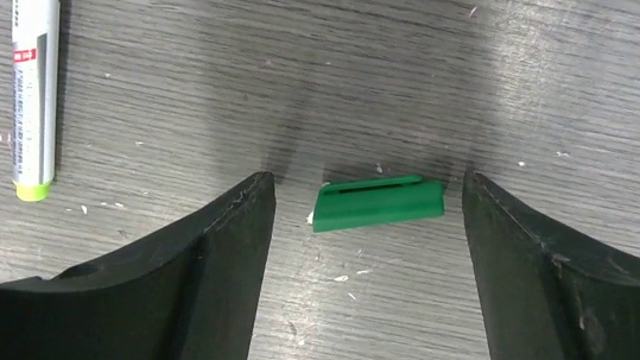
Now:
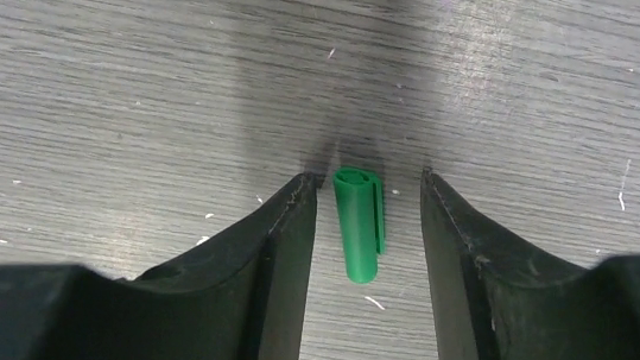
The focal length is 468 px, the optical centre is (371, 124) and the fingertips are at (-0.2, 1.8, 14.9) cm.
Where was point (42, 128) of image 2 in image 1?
[170, 88]
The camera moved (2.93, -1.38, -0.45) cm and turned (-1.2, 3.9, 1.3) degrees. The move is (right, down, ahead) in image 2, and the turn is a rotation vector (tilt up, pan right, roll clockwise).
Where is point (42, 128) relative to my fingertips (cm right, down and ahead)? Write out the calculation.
Same point in image 1: (170, 88)
Lens distortion: small
With the camera's turn undone = (170, 88) rotated by (1.2, -3.9, -1.3) degrees = (130, 82)
Disparity in x = 130 − 42 = 88 px
Pixels from centre = 130 − 371 = -241 px
Depth = (focal length × move right − pixels from centre × move ahead) ÷ disparity = (468 × 2.93 − (-241) × (-0.45)) ÷ 88 = (1371.24 − 108.45) ÷ 88 = 1262.79 ÷ 88 = 14.3 cm
Right of the camera = (x − centre x) × depth ÷ focal length = (42 − 371) × 14.3 ÷ 468 = -10.1 cm
Down from the camera = (y − centre y) × depth ÷ focal length = (128 − 124) × 14.3 ÷ 468 = 0.1 cm
From the fingertips = (right, down, depth) − fingertips = (-10.1, 0.1, 14.3) − (-0.2, 1.8, 14.9) = (-9.9, -1.7, -0.6) cm
If I closed now, would that point be between the fingertips? no
